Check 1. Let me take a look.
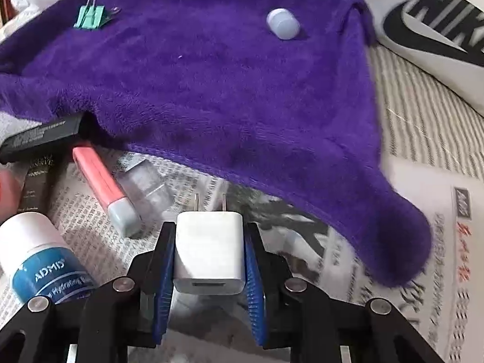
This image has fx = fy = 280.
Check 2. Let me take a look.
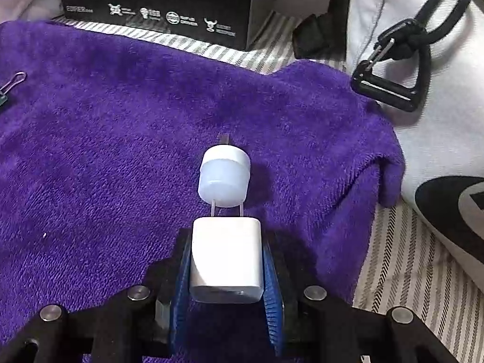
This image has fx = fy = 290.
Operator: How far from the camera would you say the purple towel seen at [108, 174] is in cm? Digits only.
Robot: 14.6
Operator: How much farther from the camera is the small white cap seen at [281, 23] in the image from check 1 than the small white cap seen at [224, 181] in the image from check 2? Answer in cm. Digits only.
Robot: 9.1
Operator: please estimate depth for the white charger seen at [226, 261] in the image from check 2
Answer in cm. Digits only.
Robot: 9.9
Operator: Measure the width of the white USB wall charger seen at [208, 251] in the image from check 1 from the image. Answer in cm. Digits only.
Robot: 2.5
